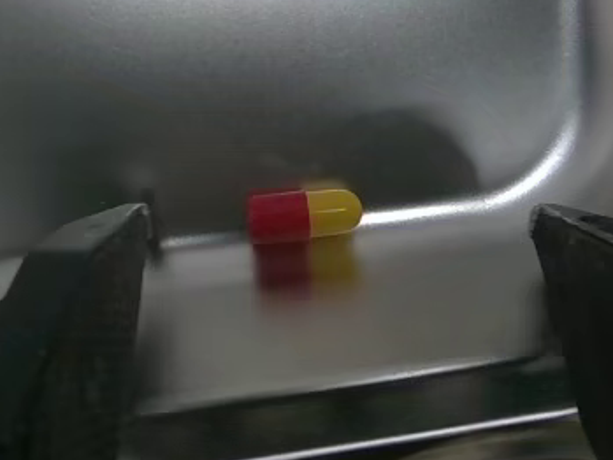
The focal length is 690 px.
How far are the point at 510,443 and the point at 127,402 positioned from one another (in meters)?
0.053

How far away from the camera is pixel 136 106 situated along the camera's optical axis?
0.356ft

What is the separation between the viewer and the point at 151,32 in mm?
106

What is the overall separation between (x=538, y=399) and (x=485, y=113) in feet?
0.150

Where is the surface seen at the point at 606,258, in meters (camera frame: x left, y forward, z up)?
(-0.037, 0.086, -0.003)

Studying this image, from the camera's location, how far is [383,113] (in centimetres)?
11.3

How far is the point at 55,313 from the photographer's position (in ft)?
0.230

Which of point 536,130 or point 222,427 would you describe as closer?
point 222,427

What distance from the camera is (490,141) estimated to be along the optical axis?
116mm

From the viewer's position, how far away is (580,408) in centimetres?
9.8

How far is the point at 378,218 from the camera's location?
11.7 centimetres

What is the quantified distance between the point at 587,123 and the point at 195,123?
6.5cm

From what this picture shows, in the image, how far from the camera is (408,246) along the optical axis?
0.375ft

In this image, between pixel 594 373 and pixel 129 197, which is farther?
pixel 129 197

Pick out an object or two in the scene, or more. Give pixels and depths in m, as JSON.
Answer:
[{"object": "red-yellow capsule", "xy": [304, 211], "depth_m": 0.113}]

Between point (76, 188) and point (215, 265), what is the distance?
26 mm

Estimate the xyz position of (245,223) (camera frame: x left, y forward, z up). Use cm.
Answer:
(1.0, 11.5, 0.1)

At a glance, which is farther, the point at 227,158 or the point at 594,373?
the point at 227,158
